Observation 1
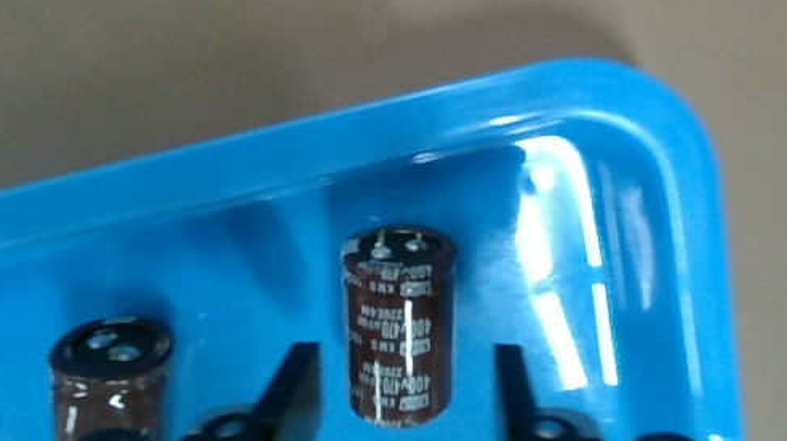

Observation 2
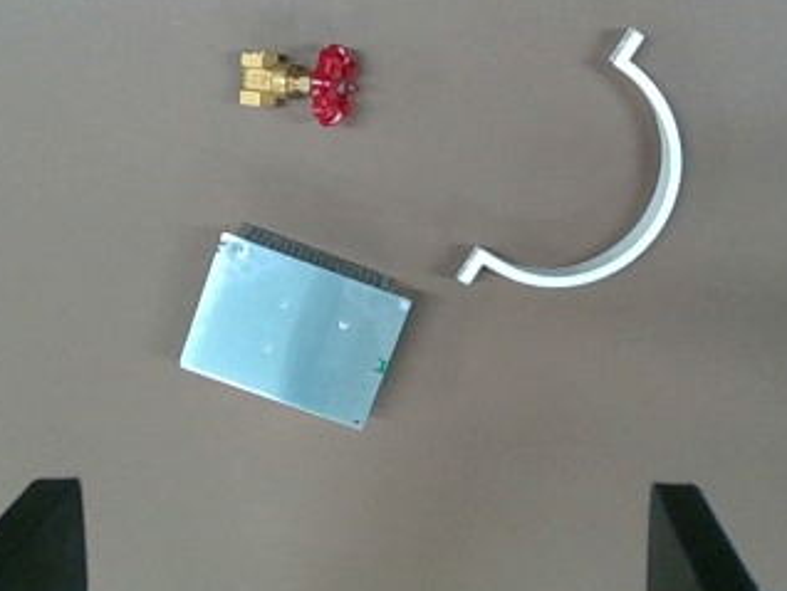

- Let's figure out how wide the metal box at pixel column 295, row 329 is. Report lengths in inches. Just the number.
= 5.1
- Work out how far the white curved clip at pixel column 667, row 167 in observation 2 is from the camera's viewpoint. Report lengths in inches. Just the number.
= 24.5
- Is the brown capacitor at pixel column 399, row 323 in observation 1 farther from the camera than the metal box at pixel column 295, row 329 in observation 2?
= No
